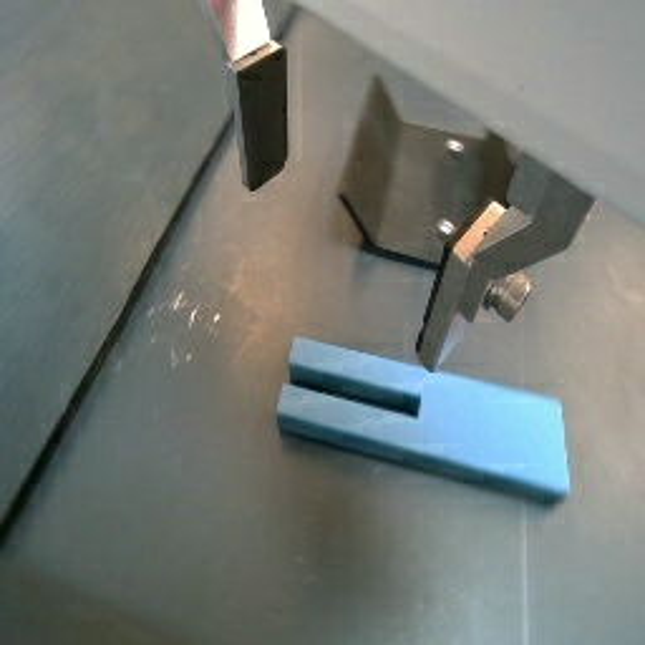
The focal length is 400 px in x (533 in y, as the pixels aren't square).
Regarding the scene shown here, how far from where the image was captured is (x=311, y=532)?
0.199 m

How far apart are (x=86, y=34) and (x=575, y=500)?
375 mm

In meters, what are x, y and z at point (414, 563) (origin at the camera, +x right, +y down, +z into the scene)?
(0.049, 0.087, 0.192)

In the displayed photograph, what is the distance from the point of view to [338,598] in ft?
0.607

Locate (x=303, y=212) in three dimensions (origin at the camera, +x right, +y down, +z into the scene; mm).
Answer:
(-9, -65, 304)

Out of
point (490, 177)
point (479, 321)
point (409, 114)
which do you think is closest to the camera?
point (479, 321)

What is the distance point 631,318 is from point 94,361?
1.124 feet

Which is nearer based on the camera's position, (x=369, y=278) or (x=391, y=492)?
(x=391, y=492)

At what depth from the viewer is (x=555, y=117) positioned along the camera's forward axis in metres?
0.061

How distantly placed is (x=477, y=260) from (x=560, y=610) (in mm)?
154

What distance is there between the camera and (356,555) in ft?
0.635

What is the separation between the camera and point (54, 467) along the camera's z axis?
21.5cm

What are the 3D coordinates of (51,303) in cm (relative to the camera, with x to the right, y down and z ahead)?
(-15.1, -0.9, 22.4)

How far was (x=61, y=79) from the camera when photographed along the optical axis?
0.832 ft

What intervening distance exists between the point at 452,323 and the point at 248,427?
140mm

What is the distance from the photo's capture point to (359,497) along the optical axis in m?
0.206

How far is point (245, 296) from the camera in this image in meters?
0.268

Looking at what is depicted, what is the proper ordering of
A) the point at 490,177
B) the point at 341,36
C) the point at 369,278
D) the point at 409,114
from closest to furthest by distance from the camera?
1. the point at 369,278
2. the point at 490,177
3. the point at 409,114
4. the point at 341,36

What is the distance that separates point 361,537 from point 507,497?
7.9 cm

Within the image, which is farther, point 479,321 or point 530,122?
point 479,321

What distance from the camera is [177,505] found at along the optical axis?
205mm

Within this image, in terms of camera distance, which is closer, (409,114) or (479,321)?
(479,321)

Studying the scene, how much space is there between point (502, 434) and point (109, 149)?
0.914 feet
